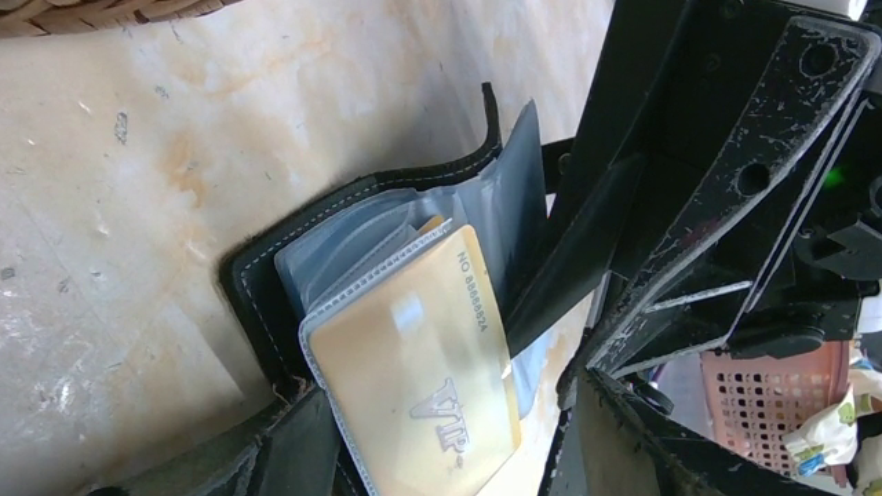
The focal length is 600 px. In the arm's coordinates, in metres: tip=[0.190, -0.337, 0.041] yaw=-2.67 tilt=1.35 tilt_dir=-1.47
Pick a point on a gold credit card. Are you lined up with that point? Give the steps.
Gold credit card: at (411, 358)
Going straight down, the gripper lands at: (431, 382)
Gap right in the image ≈ -0.008 m
Gap up in the image ≈ 0.004 m
Image right, in the arm's axes = (cos(yaw), sin(yaw)) = (cos(-2.67), sin(-2.67)) = (-0.891, -0.454)
Image up, in the arm's axes = (-sin(yaw), cos(yaw)) = (0.454, -0.891)
Move = gap right × image right + gap up × image up = -0.008 × (-0.891, -0.454) + 0.004 × (0.454, -0.891) = (0.009, 0.000) m
New position = tip + move = (0.190, -0.337) + (0.009, 0.000) = (0.199, -0.337) m
Distance to move = √(0.009² + 0.000²) = 0.009 m
Lined up (within 0.02 m)? 0.009 < 0.02, so yes
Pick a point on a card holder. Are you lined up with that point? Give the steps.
Card holder: at (250, 279)
Going straight down, the gripper lands at: (431, 382)
Gap right in the image ≈ -0.045 m
Gap up in the image ≈ 0.018 m
Image right, in the arm's axes = (cos(yaw), sin(yaw)) = (cos(-2.67), sin(-2.67)) = (-0.891, -0.454)
Image up, in the arm's axes = (-sin(yaw), cos(yaw)) = (0.454, -0.891)
Move = gap right × image right + gap up × image up = -0.045 × (-0.891, -0.454) + 0.018 × (0.454, -0.891) = (0.048, 0.004) m
New position = tip + move = (0.190, -0.337) + (0.048, 0.004) = (0.238, -0.333) m
Distance to move = √(0.048² + 0.004²) = 0.048 m
Lined up (within 0.02 m)? 0.048 ≥ 0.02, so no
